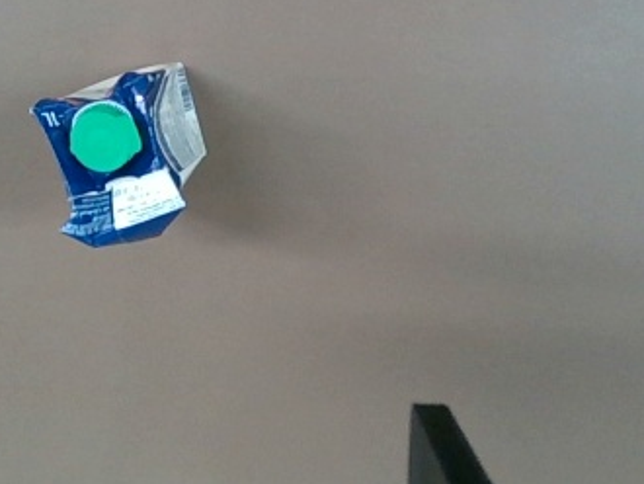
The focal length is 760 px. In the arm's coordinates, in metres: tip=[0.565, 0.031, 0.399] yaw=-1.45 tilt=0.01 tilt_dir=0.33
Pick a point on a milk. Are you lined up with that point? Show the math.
Milk: at (118, 159)
Spot straight below the gripper: (226, 171)
Offset right in the picture: about -0.048 m
Offset up in the picture: about 0.033 m
Picture right, in the arm's axes = (cos(yaw), sin(yaw)) = (cos(-1.45), sin(-1.45)) = (0.121, -0.993)
Picture up, in the arm's axes = (-sin(yaw), cos(yaw)) = (0.993, 0.121)
Move = offset right * picture right + offset up * picture up = -0.048 * (0.121, -0.993) + 0.033 * (0.993, 0.121) = (0.027, 0.052) m
Target = tip + move = (0.565, 0.031) + (0.027, 0.052) = (0.592, 0.083) m
Distance to move = sqrt(0.027^2 + 0.052^2) = 0.059 m
Lined up (within 0.02 m)? 0.059 >= 0.02, so no
